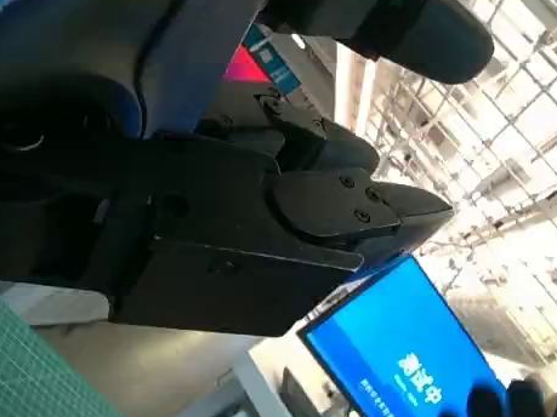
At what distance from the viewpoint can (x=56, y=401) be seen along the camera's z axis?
43.5 centimetres

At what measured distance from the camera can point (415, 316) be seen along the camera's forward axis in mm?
1169

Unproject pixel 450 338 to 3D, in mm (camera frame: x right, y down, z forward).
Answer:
(418, 316, 1175)

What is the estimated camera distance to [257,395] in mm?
1052

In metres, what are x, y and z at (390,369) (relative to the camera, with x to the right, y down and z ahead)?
(0.264, 0.379, 1.148)

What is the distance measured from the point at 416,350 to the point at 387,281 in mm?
176

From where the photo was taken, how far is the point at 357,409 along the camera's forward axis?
113.2 centimetres

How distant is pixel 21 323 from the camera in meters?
0.456

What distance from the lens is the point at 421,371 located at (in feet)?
3.790

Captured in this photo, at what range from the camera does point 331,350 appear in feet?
3.737

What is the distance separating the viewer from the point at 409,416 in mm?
1138

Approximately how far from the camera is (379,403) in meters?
1.136

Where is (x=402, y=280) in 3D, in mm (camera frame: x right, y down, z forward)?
(302, 175, 1175)
